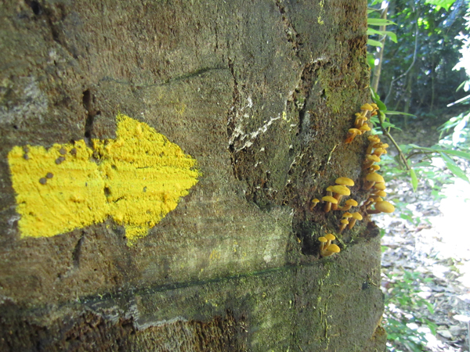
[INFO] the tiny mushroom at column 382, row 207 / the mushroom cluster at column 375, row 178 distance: 3.1 cm
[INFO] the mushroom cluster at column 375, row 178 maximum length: 7.5 cm
